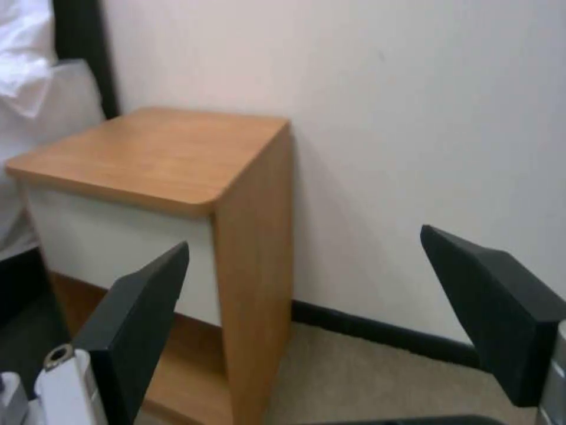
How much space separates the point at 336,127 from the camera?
1.997 ft

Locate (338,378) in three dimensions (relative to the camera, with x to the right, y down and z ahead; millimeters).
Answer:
(130, 295, 686)

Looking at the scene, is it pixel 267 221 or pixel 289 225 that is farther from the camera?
pixel 289 225

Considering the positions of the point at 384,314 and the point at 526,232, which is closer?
the point at 526,232

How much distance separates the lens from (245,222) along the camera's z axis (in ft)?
1.46

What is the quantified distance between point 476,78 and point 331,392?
56.3 cm

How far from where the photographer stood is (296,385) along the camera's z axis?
0.68m

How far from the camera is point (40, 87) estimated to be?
1.778 ft

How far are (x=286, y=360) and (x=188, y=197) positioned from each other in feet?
1.61

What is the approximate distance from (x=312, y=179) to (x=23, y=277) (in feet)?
1.96

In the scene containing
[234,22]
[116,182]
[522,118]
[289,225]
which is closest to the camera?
[116,182]

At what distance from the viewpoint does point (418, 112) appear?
55.1 centimetres

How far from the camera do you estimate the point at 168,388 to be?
59.2 cm

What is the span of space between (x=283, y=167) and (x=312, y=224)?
157 millimetres

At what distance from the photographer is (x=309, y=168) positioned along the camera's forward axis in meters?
0.66

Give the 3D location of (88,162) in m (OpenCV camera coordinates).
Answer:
(-0.310, -0.062, 0.448)

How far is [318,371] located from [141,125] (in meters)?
0.59

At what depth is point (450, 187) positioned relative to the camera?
22.78 inches

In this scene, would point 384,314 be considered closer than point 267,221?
No

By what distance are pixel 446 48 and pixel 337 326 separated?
543mm

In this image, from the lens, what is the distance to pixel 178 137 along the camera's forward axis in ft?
1.76

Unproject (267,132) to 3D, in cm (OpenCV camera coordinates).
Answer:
(-3.3, -11.7, 54.7)

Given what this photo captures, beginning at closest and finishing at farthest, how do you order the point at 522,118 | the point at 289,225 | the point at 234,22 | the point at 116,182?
the point at 116,182 < the point at 522,118 < the point at 234,22 < the point at 289,225
